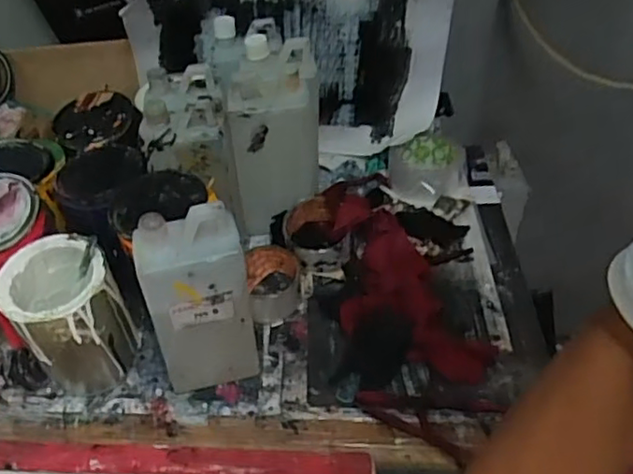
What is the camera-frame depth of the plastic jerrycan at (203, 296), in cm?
58.9
